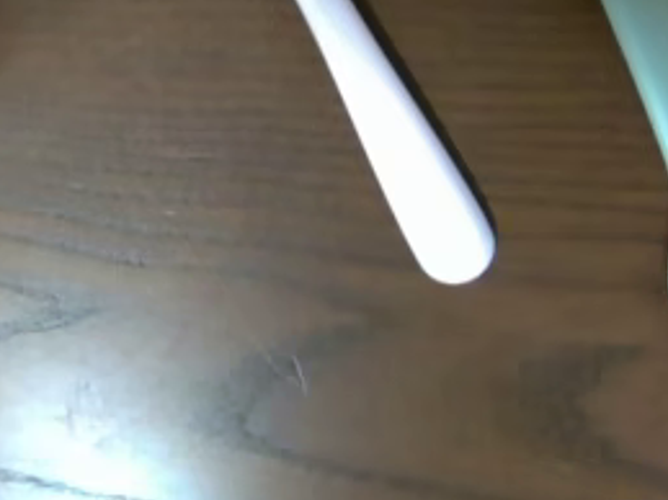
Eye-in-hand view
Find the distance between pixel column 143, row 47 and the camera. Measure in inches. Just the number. 9.4
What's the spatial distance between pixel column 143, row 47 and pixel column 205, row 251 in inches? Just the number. 2.5
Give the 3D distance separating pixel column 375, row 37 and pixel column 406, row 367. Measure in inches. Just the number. 3.9
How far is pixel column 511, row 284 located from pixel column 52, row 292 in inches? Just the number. 5.4
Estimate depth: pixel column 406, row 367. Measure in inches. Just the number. 10.3
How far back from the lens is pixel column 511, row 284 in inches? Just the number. 10.2
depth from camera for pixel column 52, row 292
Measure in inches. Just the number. 9.8
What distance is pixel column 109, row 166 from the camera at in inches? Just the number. 9.6
